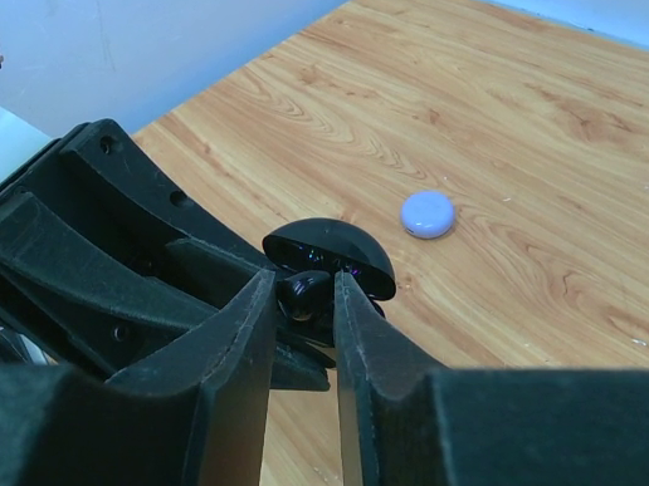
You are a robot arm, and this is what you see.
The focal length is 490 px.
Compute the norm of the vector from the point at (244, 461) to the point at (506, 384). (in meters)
0.083
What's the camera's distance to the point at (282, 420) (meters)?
0.376
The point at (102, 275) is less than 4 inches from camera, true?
no
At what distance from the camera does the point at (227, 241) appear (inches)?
7.4
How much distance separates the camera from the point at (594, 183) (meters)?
0.461
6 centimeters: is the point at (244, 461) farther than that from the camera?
yes
